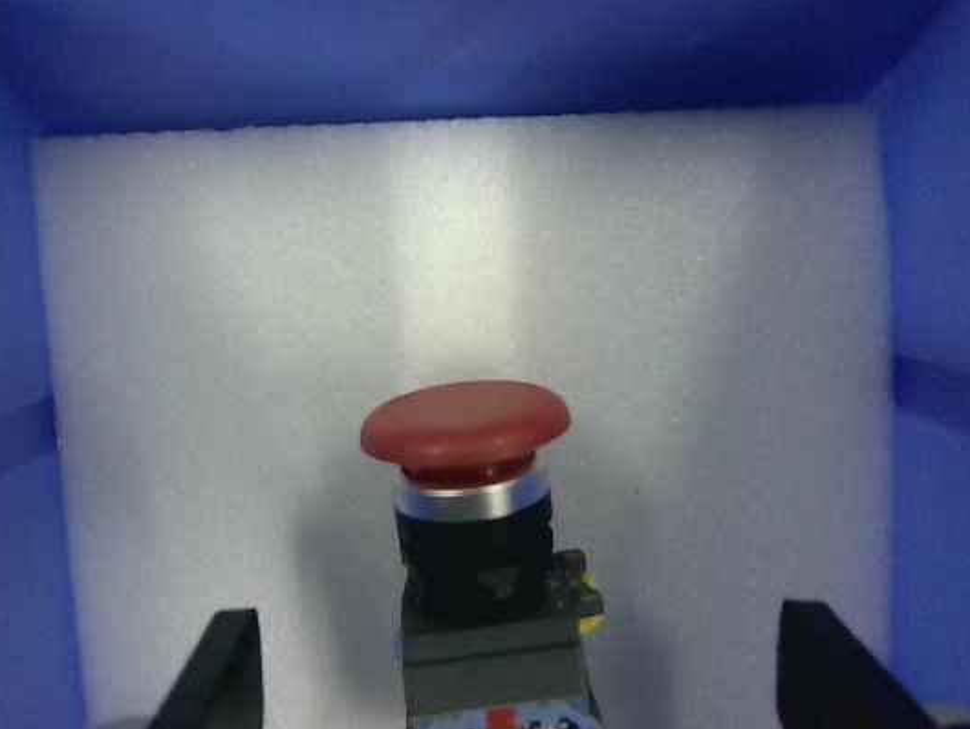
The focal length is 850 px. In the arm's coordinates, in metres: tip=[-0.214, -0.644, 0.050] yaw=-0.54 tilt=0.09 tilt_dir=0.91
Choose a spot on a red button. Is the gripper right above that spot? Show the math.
Red button: at (458, 436)
Where the gripper would land: (514, 625)
Offset right in the image ~ -0.010 m
Offset up in the image ~ 0.037 m
Image right, in the arm's axes = (cos(yaw), sin(yaw)) = (cos(-0.54), sin(-0.54)) = (0.858, -0.514)
Image up, in the arm's axes = (-sin(yaw), cos(yaw)) = (0.514, 0.858)
Move = offset right * image right + offset up * image up = -0.010 * (0.858, -0.514) + 0.037 * (0.514, 0.858) = (0.010, 0.037) m
New position = tip + move = (-0.214, -0.644) + (0.010, 0.037) = (-0.204, -0.607) m
Distance to move = sqrt(0.010**2 + 0.037**2) = 0.038 m
Lined up (within 0.02 m)? 0.038 >= 0.02, so no
